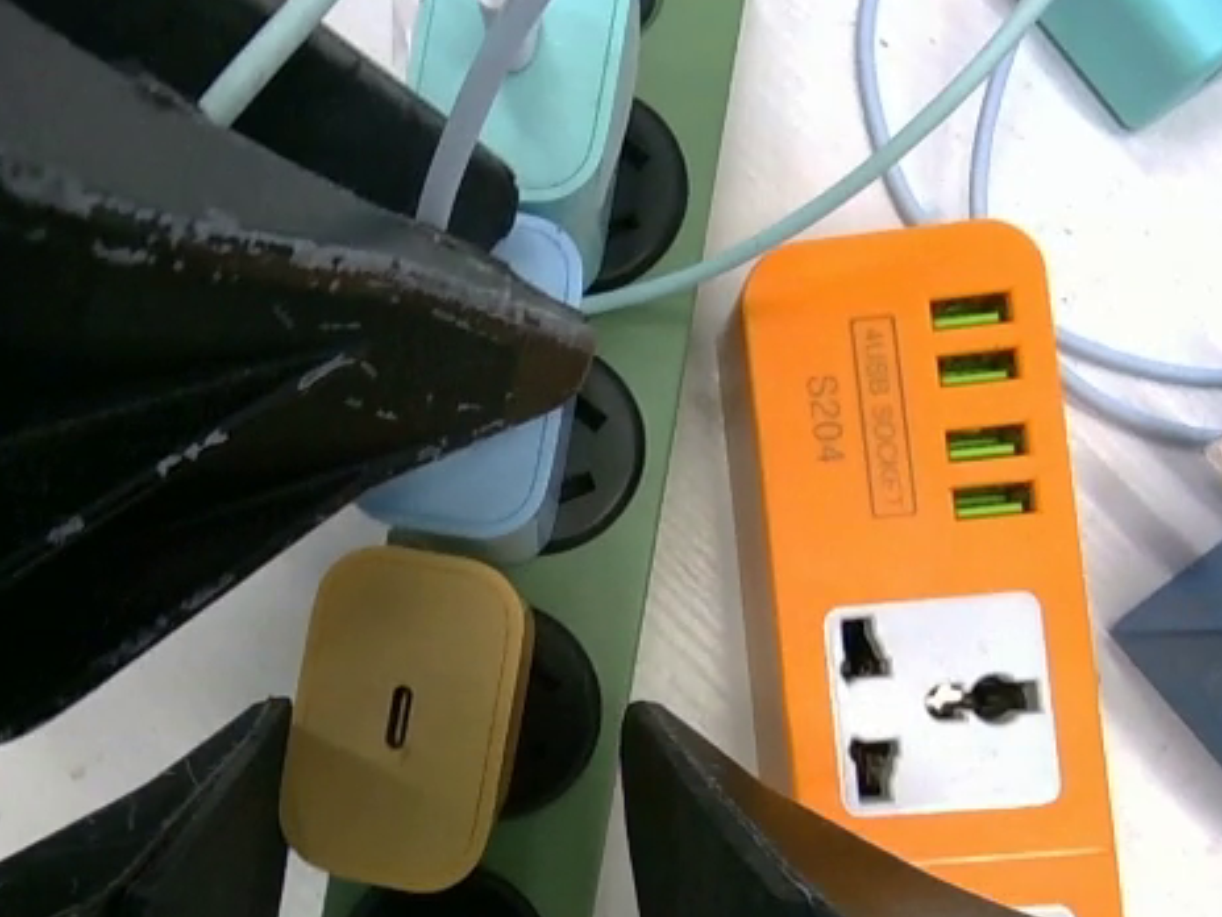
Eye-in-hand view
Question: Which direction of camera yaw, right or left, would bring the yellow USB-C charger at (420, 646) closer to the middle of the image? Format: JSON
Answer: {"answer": "left"}

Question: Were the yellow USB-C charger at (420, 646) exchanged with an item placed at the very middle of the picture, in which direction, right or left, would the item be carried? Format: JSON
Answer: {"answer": "left"}

